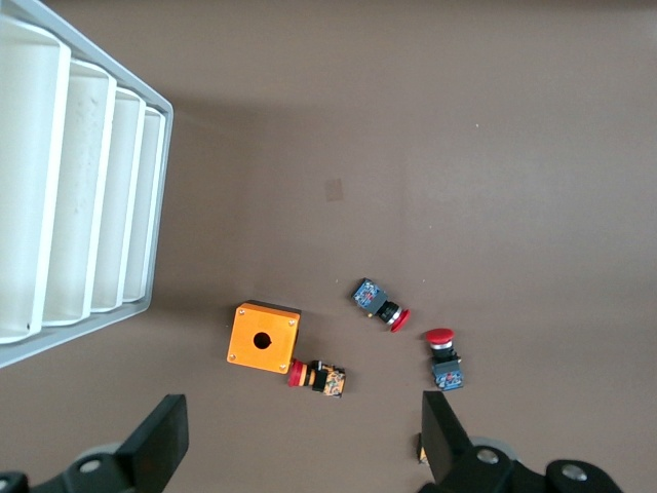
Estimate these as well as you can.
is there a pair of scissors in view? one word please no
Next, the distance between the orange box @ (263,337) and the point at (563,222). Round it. Around 43 cm.
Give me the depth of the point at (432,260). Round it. Around 55 cm.
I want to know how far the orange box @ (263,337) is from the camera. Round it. I'd estimate 50 cm.
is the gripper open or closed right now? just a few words it's open
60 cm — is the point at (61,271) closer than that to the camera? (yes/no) Yes
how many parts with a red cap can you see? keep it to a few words three of them
